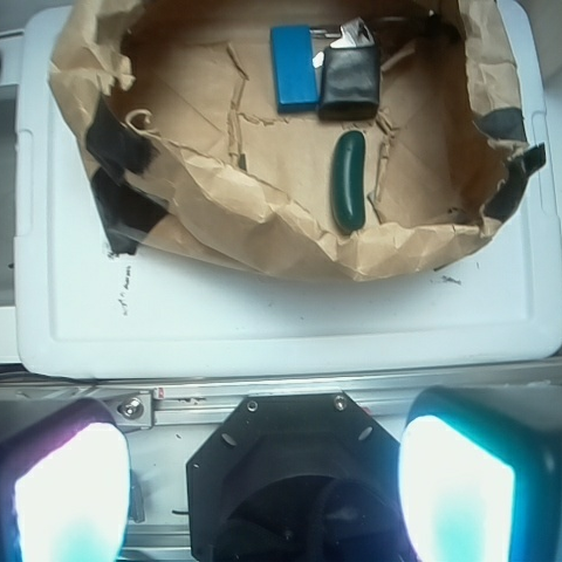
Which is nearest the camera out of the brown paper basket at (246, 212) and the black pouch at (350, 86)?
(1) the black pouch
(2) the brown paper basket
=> 2
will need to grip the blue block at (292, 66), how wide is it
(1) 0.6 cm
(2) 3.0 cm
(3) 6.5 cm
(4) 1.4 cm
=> 2
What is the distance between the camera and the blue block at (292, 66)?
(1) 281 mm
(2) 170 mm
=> 1
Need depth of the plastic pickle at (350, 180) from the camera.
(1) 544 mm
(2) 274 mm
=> 2
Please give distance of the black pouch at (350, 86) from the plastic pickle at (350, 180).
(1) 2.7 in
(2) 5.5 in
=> 1
